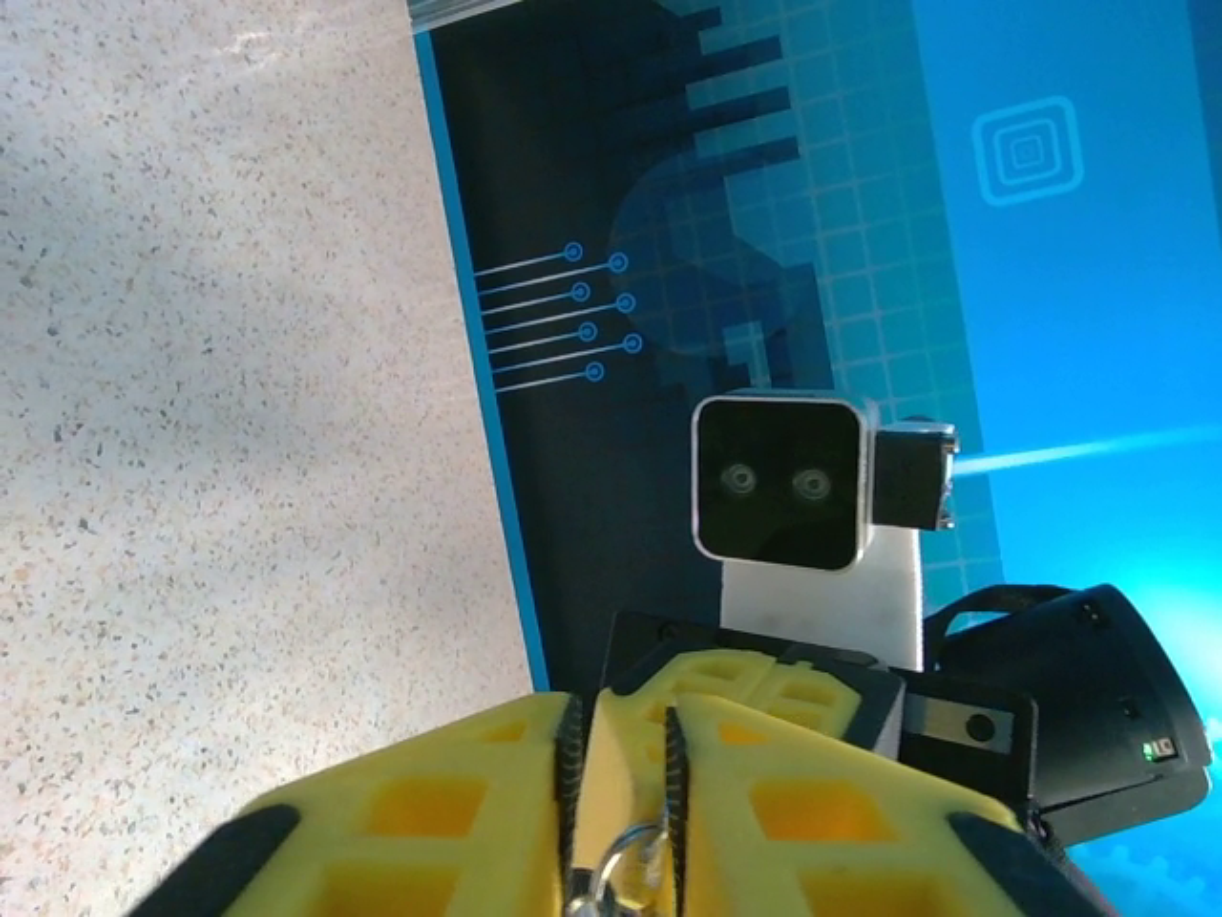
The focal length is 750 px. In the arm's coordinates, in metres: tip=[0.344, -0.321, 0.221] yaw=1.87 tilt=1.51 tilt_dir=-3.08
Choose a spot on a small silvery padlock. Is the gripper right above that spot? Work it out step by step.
Small silvery padlock: pixel (640, 864)
Where the gripper would land: left of the picture
Error right in the picture ≈ 0.025 m
Error up in the picture ≈ -0.007 m
Picture right, in the arm's axes = (cos(yaw), sin(yaw)) = (cos(1.87), sin(1.87)) = (-0.295, 0.956)
Picture up, in the arm's axes = (-sin(yaw), cos(yaw)) = (-0.956, -0.295)
Move = error right × picture right + error up × picture up = 0.025 × (-0.295, 0.956) + (-0.007) × (-0.956, -0.295) = (-0.001, 0.026) m
Goal = tip + move = (0.344, -0.321) + (-0.001, 0.026) = (0.343, -0.295) m
Length of the move = √((-0.001)² + 0.026²) = 0.026 m
Lined up (within 0.02 m)? 0.026 ≥ 0.02, so no
